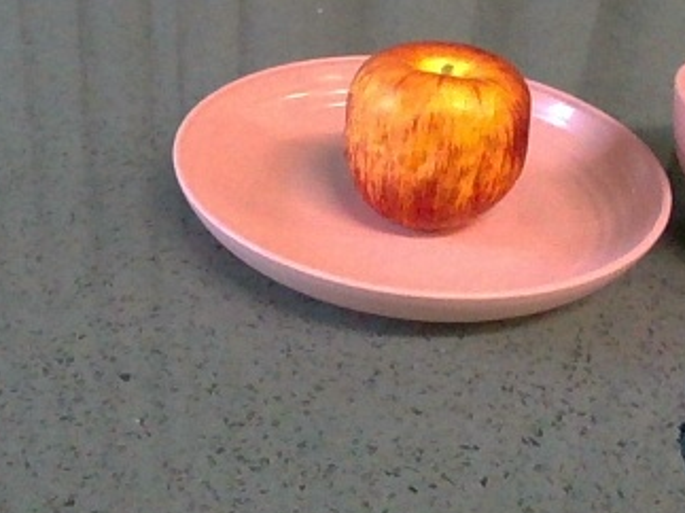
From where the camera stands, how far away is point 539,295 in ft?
0.905

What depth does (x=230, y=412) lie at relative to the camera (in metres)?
0.257

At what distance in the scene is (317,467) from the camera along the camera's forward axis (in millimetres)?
243

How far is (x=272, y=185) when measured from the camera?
357mm

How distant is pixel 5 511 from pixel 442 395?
5.17 inches

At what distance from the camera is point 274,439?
249 millimetres

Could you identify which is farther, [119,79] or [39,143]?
[119,79]

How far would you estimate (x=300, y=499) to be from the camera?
0.234m

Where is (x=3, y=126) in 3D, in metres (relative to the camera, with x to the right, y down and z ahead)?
(-0.168, -0.064, 0.401)

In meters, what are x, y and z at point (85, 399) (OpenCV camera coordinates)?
(-0.078, 0.044, 0.256)

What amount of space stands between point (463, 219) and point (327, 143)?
0.302 feet

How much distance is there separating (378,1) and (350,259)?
0.340 metres

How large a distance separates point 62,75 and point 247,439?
291 mm

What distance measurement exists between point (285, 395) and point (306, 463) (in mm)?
26

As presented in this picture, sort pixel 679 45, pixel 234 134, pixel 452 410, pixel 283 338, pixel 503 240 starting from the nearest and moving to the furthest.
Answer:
pixel 452 410
pixel 283 338
pixel 503 240
pixel 234 134
pixel 679 45

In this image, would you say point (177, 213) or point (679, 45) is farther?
point (679, 45)

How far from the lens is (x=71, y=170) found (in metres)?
0.369

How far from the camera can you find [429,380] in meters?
0.275

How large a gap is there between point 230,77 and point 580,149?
195mm

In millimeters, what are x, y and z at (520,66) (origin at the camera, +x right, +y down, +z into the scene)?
(105, -114, 512)

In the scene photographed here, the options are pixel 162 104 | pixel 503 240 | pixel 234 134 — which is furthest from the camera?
pixel 162 104

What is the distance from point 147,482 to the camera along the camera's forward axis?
9.18 inches
